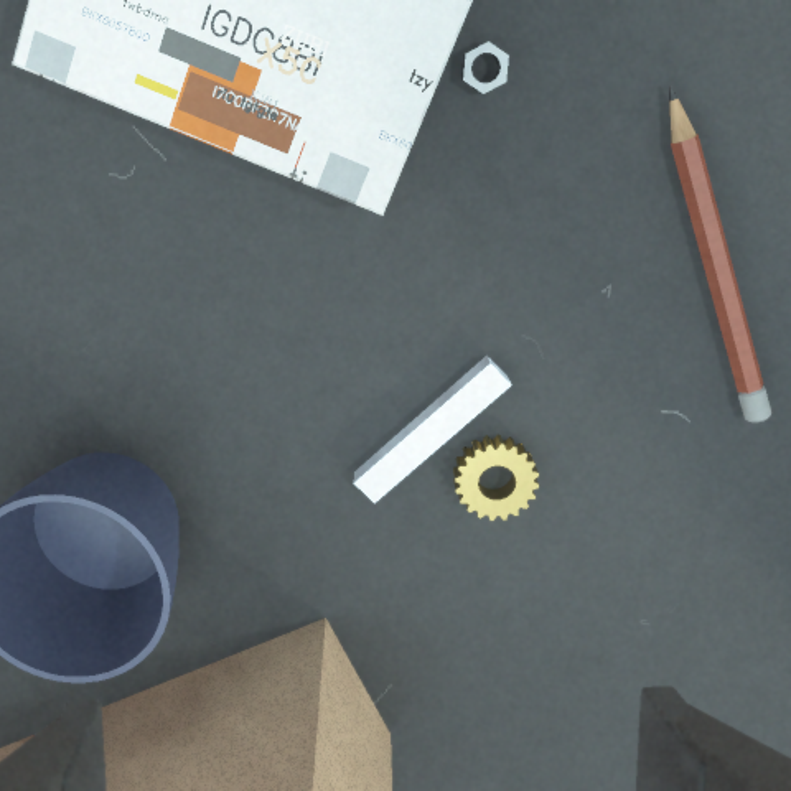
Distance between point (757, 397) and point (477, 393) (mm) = 91
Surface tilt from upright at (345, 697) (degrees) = 0
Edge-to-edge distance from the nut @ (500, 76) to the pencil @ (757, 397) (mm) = 49
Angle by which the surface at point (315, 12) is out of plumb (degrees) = 90
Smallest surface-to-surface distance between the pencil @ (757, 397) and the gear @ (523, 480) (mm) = 70
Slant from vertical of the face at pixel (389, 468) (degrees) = 90
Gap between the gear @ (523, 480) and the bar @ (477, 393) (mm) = 9
